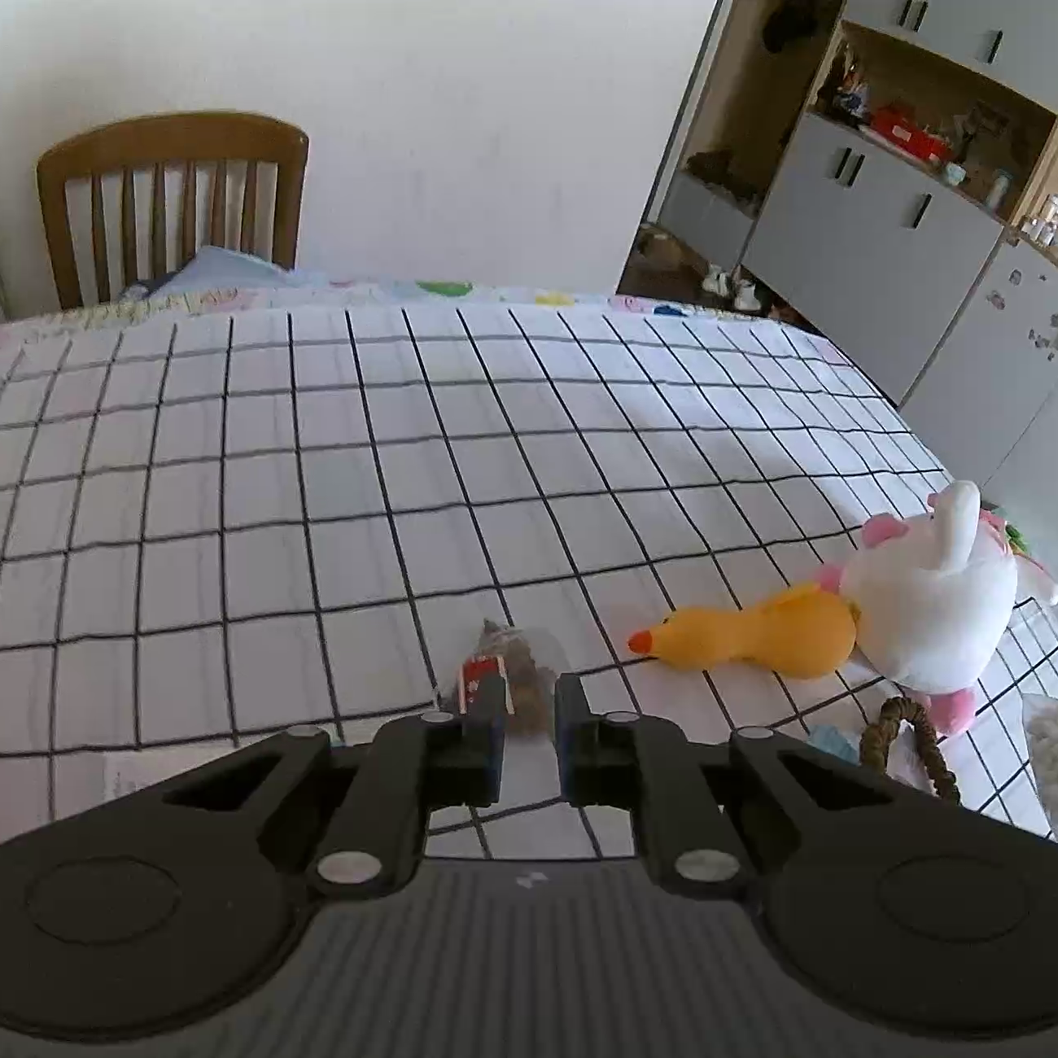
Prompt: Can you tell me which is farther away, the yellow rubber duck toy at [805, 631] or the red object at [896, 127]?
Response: the red object

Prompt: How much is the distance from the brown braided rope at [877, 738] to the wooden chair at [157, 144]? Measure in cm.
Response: about 103.3 centimetres

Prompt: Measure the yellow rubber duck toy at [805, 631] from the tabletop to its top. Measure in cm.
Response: about 3.6 centimetres

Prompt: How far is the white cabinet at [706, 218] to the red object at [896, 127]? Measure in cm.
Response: about 106.1 centimetres

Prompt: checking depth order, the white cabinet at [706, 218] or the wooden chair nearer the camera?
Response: the wooden chair

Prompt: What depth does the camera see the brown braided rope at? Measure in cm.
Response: about 22.9 centimetres

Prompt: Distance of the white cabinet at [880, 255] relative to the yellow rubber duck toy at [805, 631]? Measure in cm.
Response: about 214.1 centimetres

